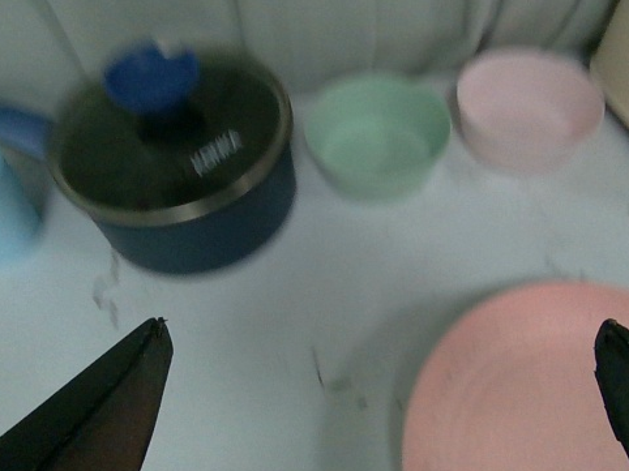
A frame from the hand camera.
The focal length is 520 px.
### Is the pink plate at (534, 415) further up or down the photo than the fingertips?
down

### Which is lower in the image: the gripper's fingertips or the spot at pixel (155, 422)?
the spot at pixel (155, 422)

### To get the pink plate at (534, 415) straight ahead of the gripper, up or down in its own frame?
down

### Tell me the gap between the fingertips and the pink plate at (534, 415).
about 0.264 metres

